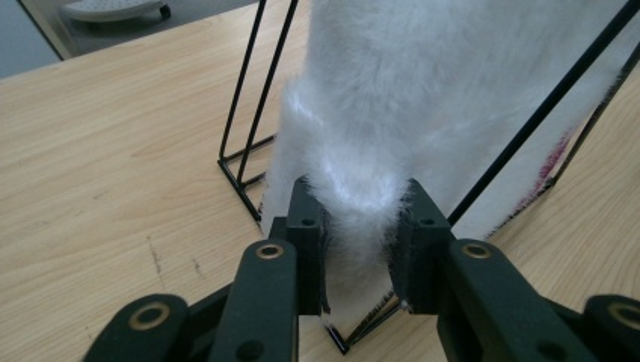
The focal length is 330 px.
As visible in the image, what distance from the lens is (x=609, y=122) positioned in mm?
277

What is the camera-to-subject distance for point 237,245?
21.3 centimetres

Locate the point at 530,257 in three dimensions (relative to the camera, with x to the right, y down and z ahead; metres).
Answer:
(0.132, 0.048, 0.204)

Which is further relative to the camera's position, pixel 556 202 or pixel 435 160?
pixel 556 202

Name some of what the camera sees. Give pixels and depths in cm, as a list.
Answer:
- white fur [363, 187]: 8.9 cm

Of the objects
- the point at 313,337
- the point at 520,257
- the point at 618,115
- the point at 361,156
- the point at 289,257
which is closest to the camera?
the point at 289,257

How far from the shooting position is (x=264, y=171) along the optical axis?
0.248 metres

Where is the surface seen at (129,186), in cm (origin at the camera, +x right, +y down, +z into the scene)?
(-14.2, 0.4, 24.2)

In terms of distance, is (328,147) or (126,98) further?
(126,98)

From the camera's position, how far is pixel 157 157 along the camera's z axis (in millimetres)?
258

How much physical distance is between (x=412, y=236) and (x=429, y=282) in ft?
0.042

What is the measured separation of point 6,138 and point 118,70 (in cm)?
11.2

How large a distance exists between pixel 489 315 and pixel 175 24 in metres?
1.839

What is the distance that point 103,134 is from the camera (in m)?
0.274

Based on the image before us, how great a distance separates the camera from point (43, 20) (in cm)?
101.5

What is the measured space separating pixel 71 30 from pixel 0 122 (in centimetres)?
167.0

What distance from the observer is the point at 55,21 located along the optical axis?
1.176 metres

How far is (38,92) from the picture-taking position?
0.310 m
